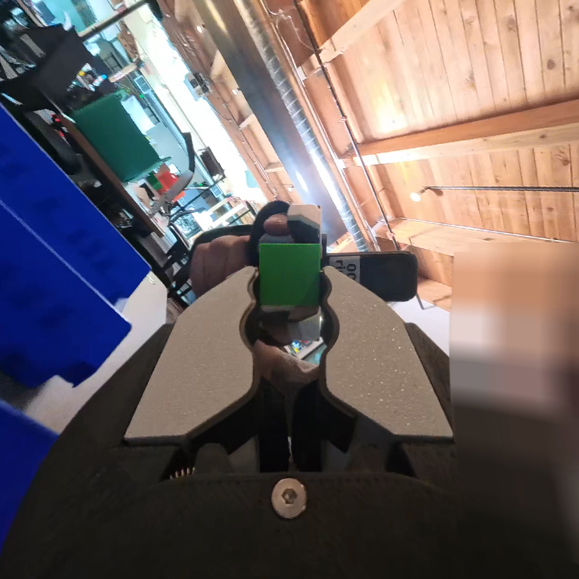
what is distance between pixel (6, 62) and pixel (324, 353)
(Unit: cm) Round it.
about 587 cm
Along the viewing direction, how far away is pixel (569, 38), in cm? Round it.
about 187 cm
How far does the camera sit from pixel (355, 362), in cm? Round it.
about 8 cm
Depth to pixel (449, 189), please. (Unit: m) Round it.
about 3.44 m
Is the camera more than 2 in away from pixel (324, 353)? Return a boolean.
true
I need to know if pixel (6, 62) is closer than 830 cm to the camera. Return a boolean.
true
